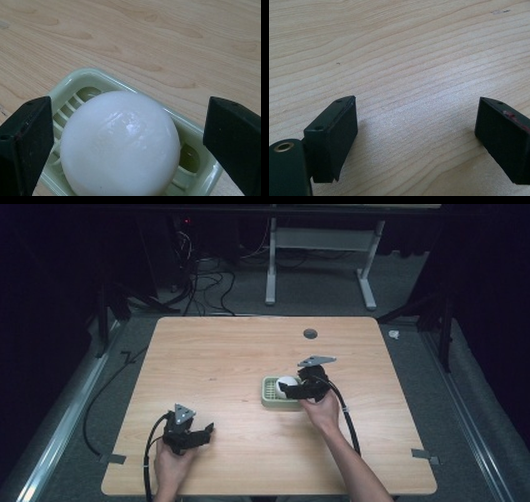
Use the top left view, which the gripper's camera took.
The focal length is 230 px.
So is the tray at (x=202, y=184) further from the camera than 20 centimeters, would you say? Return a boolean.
false
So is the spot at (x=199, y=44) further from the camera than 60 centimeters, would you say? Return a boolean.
false
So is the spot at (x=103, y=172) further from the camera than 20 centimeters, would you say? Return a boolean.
false
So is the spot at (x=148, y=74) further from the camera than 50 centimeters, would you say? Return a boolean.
false
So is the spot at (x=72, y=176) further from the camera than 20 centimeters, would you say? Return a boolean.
false
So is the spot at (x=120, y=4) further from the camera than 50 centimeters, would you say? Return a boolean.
false
